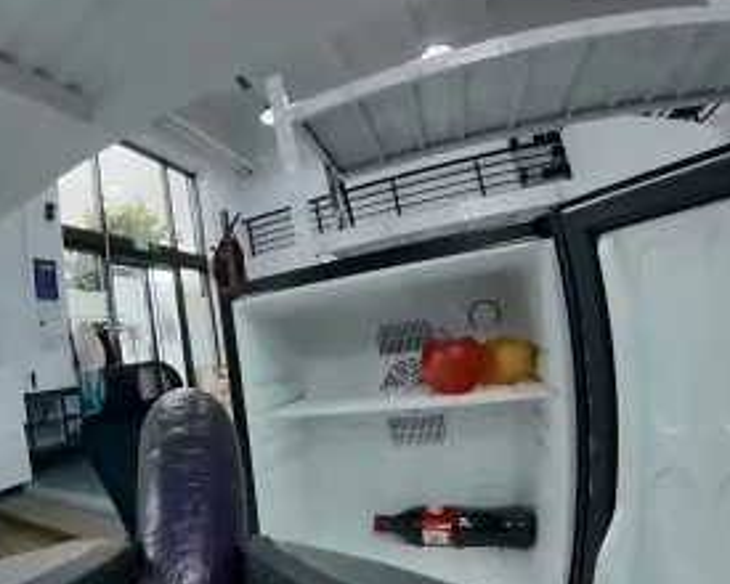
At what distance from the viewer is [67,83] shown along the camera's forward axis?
1778 mm

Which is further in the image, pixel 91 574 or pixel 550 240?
pixel 550 240

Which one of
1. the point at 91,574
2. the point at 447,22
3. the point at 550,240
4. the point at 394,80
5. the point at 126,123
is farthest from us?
the point at 447,22

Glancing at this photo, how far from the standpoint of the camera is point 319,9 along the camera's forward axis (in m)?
1.795

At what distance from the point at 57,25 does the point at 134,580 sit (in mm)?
2348

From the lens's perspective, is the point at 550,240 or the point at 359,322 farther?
the point at 359,322

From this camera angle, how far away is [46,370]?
2918 mm

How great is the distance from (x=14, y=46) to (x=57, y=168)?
3.306 feet

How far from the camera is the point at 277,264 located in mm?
6570

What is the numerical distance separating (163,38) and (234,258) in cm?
140.4

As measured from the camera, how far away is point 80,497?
2.033 meters

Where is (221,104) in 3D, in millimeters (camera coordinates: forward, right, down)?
(5039, -1756, -2602)

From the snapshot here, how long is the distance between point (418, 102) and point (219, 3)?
126.1cm

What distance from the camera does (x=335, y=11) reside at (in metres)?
1.798

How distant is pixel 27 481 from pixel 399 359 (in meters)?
3.369

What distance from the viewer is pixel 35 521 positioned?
1686 millimetres

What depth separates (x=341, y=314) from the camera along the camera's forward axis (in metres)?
0.686

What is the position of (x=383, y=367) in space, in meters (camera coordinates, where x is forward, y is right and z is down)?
(0.669, 0.033, 0.121)

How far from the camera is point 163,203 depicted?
5.180 m

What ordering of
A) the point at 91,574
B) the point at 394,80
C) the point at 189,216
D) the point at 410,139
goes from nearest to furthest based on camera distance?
the point at 91,574 → the point at 394,80 → the point at 410,139 → the point at 189,216

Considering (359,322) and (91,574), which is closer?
(91,574)

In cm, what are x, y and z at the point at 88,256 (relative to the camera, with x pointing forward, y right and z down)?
(383.3, -306.9, -49.7)

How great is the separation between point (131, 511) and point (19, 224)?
3.614 metres
